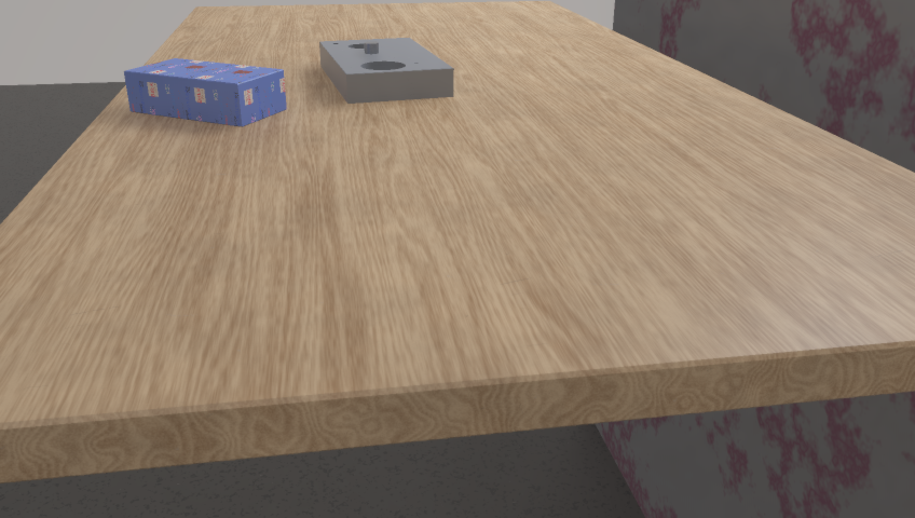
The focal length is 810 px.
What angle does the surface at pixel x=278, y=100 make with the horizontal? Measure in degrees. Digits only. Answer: 90
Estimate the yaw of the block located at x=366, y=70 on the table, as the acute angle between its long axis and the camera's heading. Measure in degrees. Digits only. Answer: 17
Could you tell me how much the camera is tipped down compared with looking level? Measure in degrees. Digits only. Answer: 25
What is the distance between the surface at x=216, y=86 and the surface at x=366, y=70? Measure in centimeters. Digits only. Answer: 15.7
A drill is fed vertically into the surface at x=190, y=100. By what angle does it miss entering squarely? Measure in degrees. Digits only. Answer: 90
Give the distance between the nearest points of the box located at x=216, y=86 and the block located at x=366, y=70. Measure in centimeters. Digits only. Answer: 6.1
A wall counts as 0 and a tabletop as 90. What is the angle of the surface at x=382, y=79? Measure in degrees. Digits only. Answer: 0
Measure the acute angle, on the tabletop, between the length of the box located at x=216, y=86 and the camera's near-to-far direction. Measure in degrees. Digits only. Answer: 66
